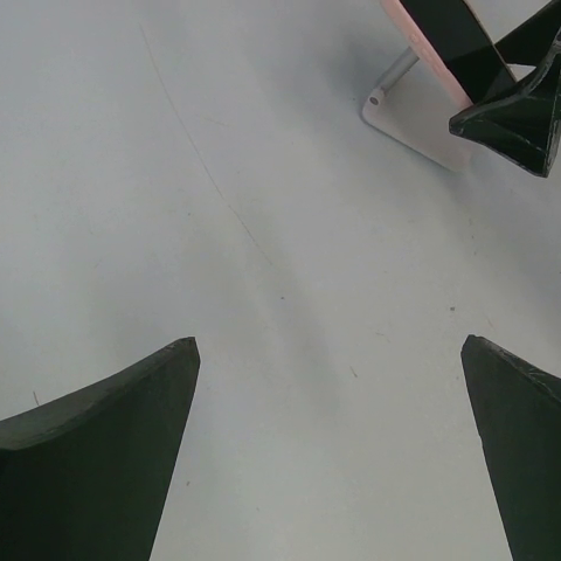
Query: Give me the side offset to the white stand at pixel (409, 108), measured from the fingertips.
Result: right: 7.5 cm
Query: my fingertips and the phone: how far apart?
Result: 26.0 cm
